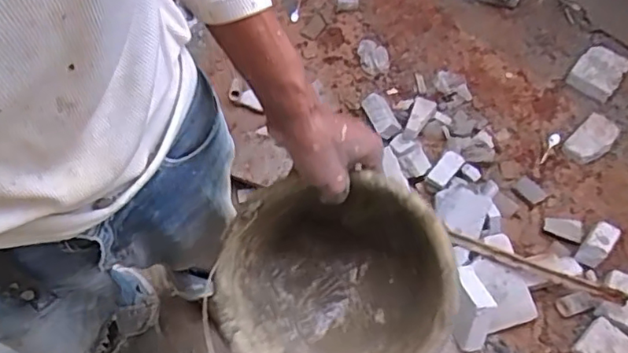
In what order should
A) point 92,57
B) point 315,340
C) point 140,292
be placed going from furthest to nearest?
point 140,292, point 315,340, point 92,57

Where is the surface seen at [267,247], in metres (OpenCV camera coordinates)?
(-0.063, 0.091, 0.744)

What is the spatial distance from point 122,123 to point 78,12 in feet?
0.42

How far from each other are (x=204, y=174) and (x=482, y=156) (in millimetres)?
2399

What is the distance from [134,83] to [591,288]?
2.48 meters

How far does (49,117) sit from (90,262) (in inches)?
9.61

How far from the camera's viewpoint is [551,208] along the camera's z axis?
2.70 meters

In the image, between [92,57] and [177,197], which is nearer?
[92,57]

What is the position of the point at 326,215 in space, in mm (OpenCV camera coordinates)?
(12, 52, 779)

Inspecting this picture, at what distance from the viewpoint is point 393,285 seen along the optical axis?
0.73m

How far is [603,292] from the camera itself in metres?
2.50

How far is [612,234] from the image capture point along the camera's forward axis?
2559 millimetres

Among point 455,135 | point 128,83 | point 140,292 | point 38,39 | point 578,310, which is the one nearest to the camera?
point 38,39

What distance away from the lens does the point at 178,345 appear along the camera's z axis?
1403 millimetres

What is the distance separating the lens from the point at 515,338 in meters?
2.48

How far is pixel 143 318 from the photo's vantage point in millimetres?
1253

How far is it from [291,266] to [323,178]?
8.45 inches

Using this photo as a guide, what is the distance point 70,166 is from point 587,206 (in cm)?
261.5

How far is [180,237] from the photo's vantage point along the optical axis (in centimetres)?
63.0

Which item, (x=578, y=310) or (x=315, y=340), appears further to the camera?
(x=578, y=310)

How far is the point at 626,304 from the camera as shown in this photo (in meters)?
2.49

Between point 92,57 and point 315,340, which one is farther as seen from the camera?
point 315,340

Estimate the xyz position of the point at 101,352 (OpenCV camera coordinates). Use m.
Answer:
(-0.340, 0.282, 0.881)
